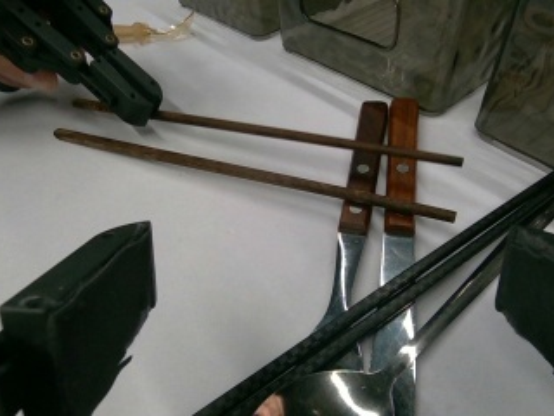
> Range to the surface at (227, 285) in m? Tell me briefly.
0.162 m or so.
> Could you tell me how far apart the metal spoon at (336, 390) and the surface at (352, 396) really are in m? Tell me briefly.
About 0.005 m.
> Quick one: the surface at (139, 113) or the metal spoon at (336, 390), which is farther out from the camera? Tell me briefly.
My answer is the surface at (139, 113).
> Find the distance between the surface at (227, 285) and the surface at (139, 113). In m, please. Tell me briefly.
Around 0.127 m.
> How far does the camera sit from the surface at (352, 396) in m? Tell me briefly.
Depth: 0.112 m.
> please estimate depth for the surface at (267, 233)
In m, please. Tell me briefly.
0.179 m, roughly.
> Which one is more in the foreground, the surface at (298, 212) or the surface at (264, 146)? Tell me briefly.
The surface at (298, 212) is closest.
